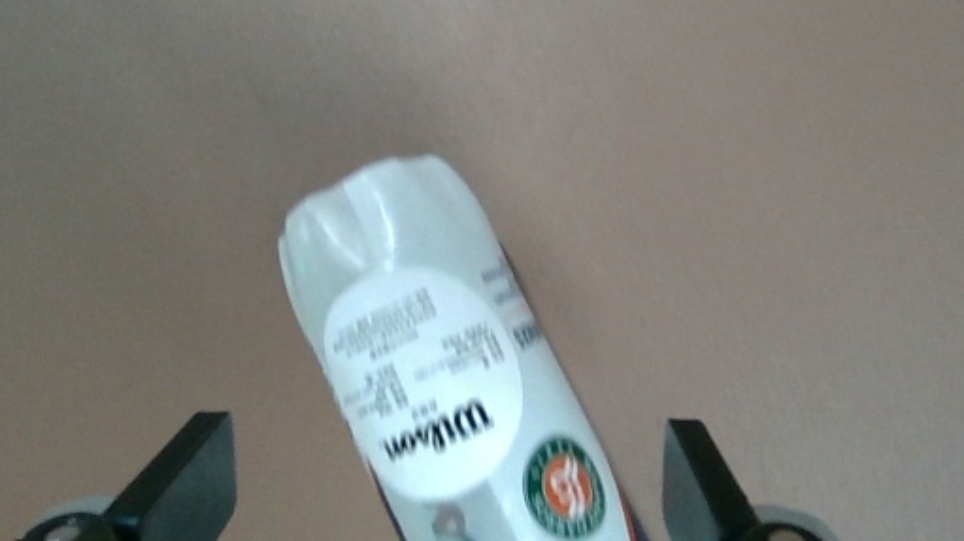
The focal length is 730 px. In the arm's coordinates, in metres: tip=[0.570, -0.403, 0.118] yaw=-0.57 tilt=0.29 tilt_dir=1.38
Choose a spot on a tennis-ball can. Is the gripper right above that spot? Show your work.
Tennis-ball can: pixel (425, 368)
Going straight down, the gripper lands at: (481, 428)
Offset right in the image: about -0.016 m
Offset up in the image: about 0.018 m
Image right, in the arm's axes = (cos(yaw), sin(yaw)) = (cos(-0.57), sin(-0.57)) = (0.842, -0.540)
Image up, in the arm's axes = (-sin(yaw), cos(yaw)) = (0.540, 0.842)
Move = offset right * image right + offset up * image up = -0.016 * (0.842, -0.540) + 0.018 * (0.540, 0.842) = (-0.004, 0.024) m
Target = tip + move = (0.570, -0.403) + (-0.004, 0.024) = (0.566, -0.379) m
Length of the move = sqrt((-0.004)^2 + 0.024^2) = 0.024 m
Lined up (within 0.02 m)? 0.024 >= 0.02, so no
